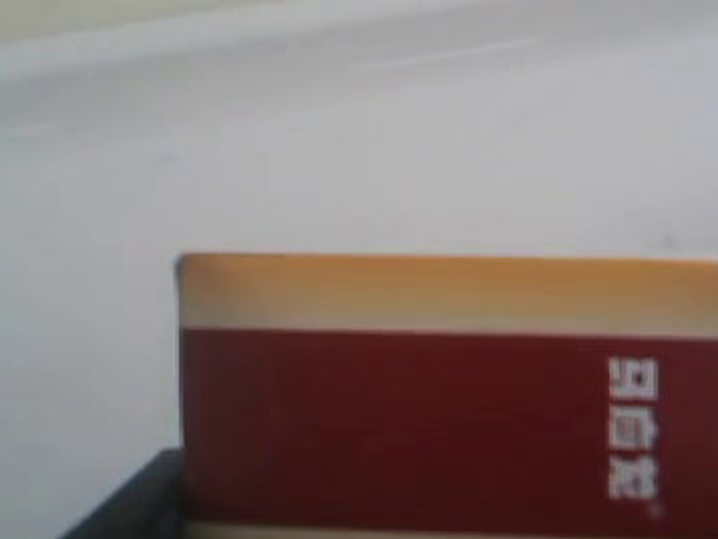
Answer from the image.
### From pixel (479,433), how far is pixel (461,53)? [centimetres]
Close to 13.3 cm.

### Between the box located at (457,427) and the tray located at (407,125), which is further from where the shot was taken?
It's the tray.

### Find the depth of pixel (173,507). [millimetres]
Approximately 103 mm.

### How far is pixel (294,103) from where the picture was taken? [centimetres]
That's 20.8 cm.

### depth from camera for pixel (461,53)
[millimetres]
It's about 214 mm away.

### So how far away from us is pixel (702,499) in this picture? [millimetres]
It's 97 mm away.

